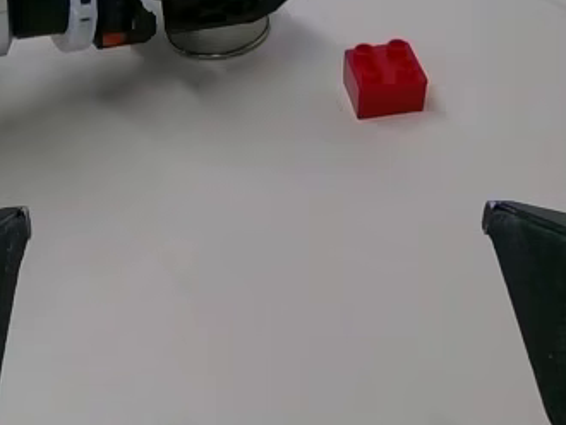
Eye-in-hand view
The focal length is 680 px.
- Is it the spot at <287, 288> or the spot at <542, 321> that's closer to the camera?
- The spot at <542, 321>
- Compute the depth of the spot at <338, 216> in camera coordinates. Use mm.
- Around 280mm
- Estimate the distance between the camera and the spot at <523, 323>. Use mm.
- Around 100mm
